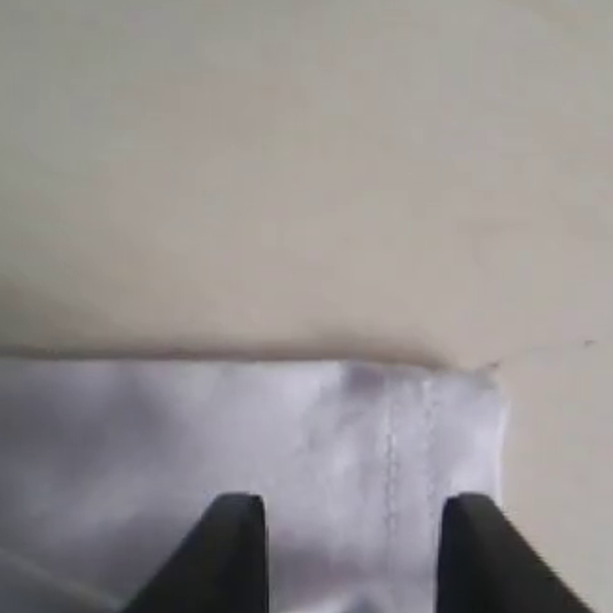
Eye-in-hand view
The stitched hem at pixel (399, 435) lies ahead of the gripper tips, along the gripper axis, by 3.5 centimetres.
